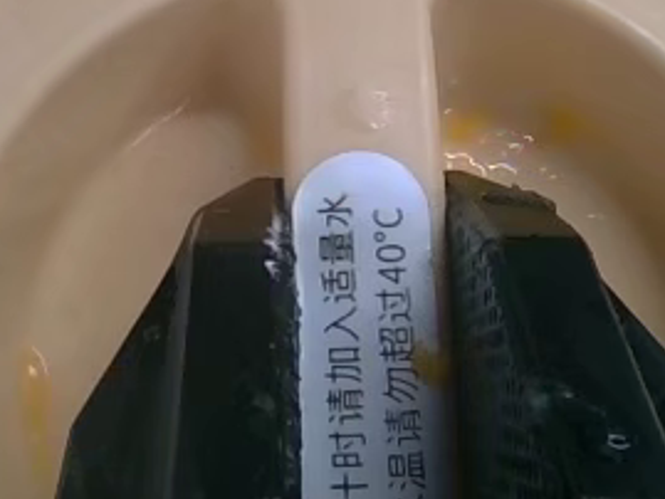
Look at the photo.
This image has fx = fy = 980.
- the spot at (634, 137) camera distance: 112 mm
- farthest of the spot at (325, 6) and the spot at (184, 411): the spot at (325, 6)
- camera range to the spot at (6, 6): 105 mm
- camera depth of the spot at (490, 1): 111 mm
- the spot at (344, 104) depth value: 97 mm
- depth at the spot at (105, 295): 115 mm
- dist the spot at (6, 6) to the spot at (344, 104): 41 mm
